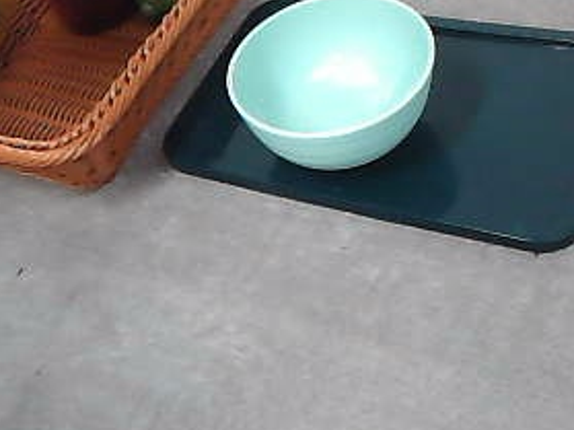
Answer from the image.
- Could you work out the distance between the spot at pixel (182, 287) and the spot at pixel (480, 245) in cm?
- 16.7 cm
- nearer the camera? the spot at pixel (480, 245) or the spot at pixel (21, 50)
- the spot at pixel (480, 245)
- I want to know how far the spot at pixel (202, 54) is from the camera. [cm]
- 65.2 cm
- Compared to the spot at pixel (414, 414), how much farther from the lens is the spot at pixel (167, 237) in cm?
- 10.8 cm
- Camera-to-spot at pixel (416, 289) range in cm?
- 48.7 cm
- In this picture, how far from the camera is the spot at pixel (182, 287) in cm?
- 52.3 cm
